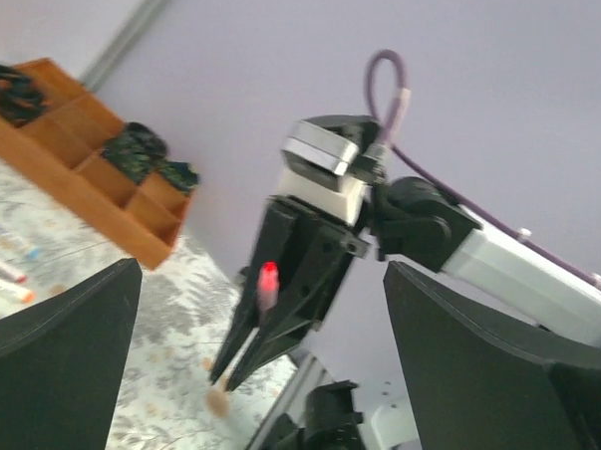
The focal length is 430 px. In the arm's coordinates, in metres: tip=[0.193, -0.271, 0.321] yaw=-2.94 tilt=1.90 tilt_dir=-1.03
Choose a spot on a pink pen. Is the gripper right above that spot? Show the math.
Pink pen: pixel (267, 281)
Where the gripper would land: below the picture
Offset right in the picture ≈ 0.050 m
Offset up in the picture ≈ 0.107 m
Picture right, in the arm's axes = (cos(yaw), sin(yaw)) = (cos(-2.94), sin(-2.94)) = (-0.980, -0.200)
Picture up, in the arm's axes = (-sin(yaw), cos(yaw)) = (0.200, -0.980)
Move = offset right × picture right + offset up × picture up = 0.050 × (-0.980, -0.200) + 0.107 × (0.200, -0.980) = (-0.028, -0.115) m
Goal = tip + move = (0.193, -0.271) + (-0.028, -0.115) = (0.165, -0.386) m
Length of the move = √((-0.028)² + (-0.115)²) = 0.118 m
Lined up (within 0.02 m)? 0.118 ≥ 0.02, so no
